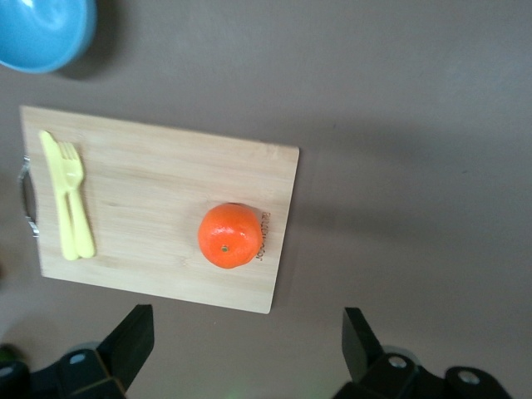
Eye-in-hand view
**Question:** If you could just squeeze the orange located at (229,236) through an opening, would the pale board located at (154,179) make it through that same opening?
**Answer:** no

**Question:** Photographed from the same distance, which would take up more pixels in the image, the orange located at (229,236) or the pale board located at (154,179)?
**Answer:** the pale board

